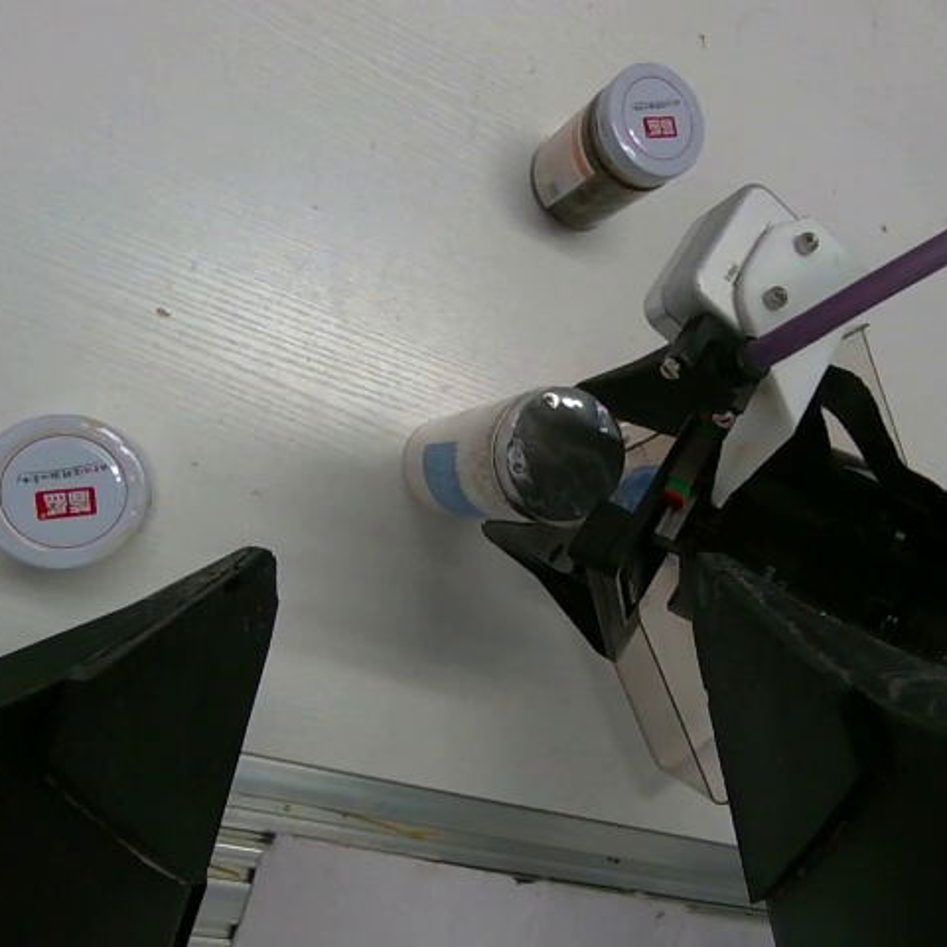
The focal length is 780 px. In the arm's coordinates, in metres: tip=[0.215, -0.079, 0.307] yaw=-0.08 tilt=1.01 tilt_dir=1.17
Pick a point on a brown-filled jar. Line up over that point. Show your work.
Brown-filled jar: at (634, 139)
Where the gripper would land: (256, 537)
Offset right in the image ≈ 0.170 m
Offset up in the image ≈ 0.208 m
Image right, in the arm's axes = (cos(yaw), sin(yaw)) = (cos(-0.08), sin(-0.08)) = (0.997, -0.080)
Image up, in the arm's axes = (-sin(yaw), cos(yaw)) = (0.080, 0.997)
Move = offset right · image right + offset up · image up = 0.170 · (0.997, -0.080) + 0.208 · (0.080, 0.997) = (0.186, 0.194) m
New position = tip + move = (0.215, -0.079) + (0.186, 0.194) = (0.401, 0.115) m
Length of the move = √(0.186² + 0.194²) = 0.269 m
Lined up before the move (within 0.02 m)? 0.269 ≥ 0.02, so no
